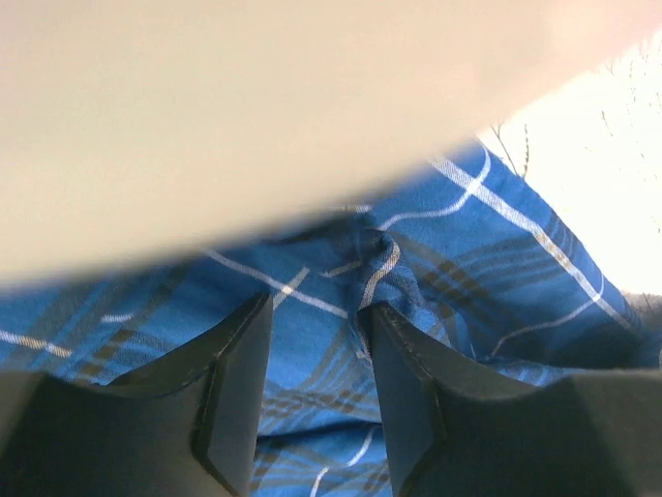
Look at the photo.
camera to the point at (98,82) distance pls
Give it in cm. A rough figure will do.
It's 9 cm away.
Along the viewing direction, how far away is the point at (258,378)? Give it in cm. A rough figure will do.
About 12 cm.
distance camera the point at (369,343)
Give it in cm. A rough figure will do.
Looks like 15 cm.
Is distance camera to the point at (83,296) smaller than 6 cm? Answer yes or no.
No
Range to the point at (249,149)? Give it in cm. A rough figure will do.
11 cm.
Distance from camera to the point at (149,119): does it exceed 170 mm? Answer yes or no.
No
